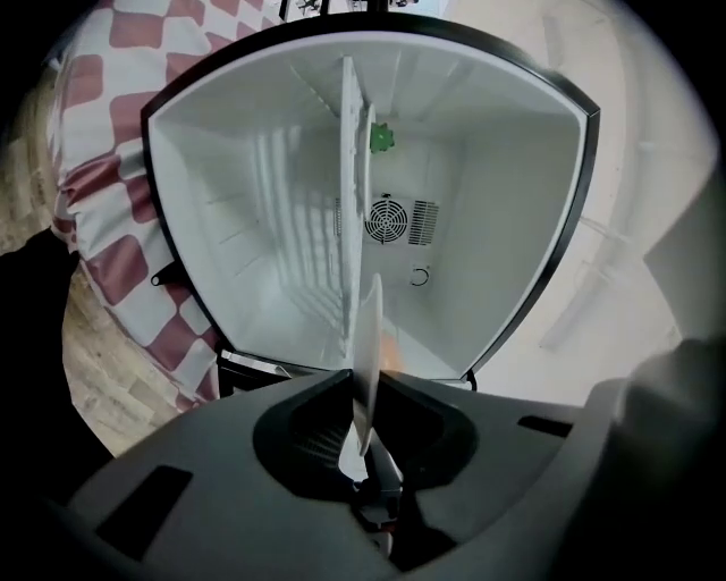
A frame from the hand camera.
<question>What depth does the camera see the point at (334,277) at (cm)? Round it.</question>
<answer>40 cm</answer>
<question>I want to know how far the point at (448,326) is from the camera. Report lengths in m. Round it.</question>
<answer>0.30 m</answer>
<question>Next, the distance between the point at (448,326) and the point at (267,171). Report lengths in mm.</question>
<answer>451 mm</answer>
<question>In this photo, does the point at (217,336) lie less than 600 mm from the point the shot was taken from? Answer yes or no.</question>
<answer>yes</answer>
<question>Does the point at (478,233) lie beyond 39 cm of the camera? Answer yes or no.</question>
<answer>no</answer>
